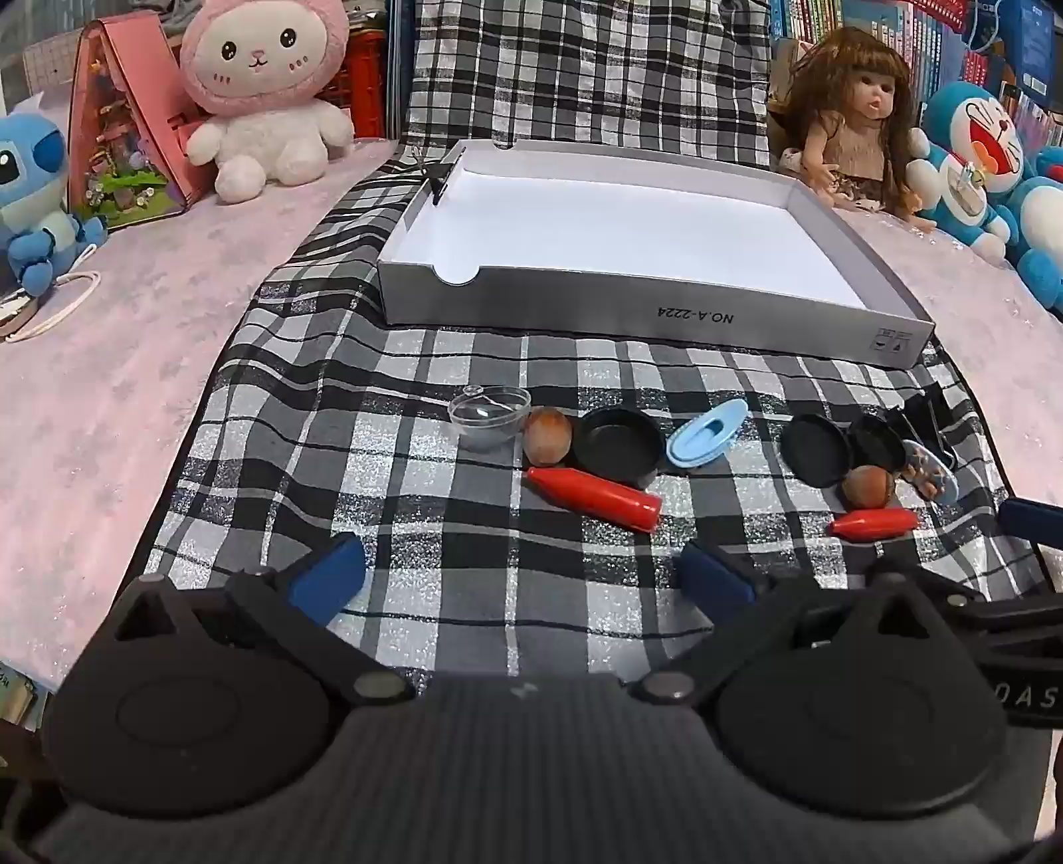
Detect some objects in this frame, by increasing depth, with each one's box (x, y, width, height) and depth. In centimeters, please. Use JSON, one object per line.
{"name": "red plastic bottle", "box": [828, 508, 90, 34], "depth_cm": 15.2}
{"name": "red plastic bottle", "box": [526, 467, 136, 66], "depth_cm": 15.7}
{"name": "brown nut", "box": [842, 465, 53, 44], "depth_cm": 15.7}
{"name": "brown nut", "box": [523, 407, 49, 60], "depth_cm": 17.1}
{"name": "black binder clip", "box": [886, 383, 71, 88], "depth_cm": 17.4}
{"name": "black round container", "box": [571, 406, 93, 83], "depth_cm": 17.9}
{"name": "black round container", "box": [779, 414, 73, 74], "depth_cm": 18.0}
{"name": "black round container", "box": [847, 414, 59, 60], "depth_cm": 18.4}
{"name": "clear plastic lid", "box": [448, 385, 83, 43], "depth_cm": 19.2}
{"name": "white cardboard box", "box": [379, 140, 554, 228], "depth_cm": 29.7}
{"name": "pink white plush toy", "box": [181, 0, 172, 203], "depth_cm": 30.2}
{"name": "doll with brown hair", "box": [771, 27, 162, 201], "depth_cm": 38.5}
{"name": "red plastic basket", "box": [320, 29, 65, 109], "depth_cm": 43.1}

